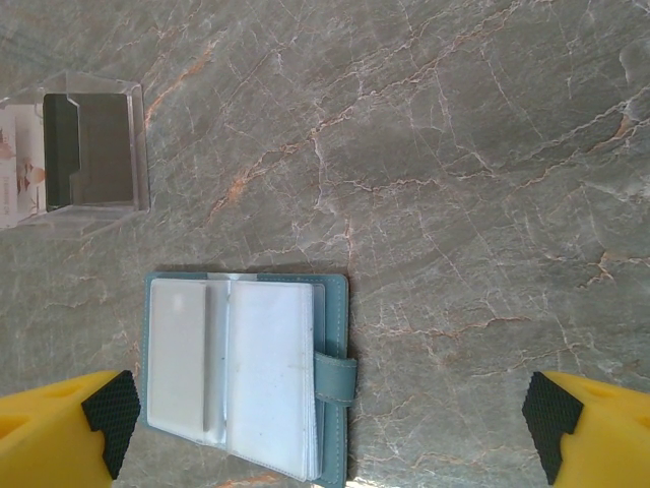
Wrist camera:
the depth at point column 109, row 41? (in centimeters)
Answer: It's 33.6 centimeters away.
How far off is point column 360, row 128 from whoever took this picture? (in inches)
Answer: The depth is 8.0 inches.
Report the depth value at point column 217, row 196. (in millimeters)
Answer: Roughly 254 millimeters from the viewpoint.
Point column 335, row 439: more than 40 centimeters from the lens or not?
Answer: no
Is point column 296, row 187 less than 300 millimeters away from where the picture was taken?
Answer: yes
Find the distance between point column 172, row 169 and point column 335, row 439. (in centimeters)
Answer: roughly 20.6 centimeters
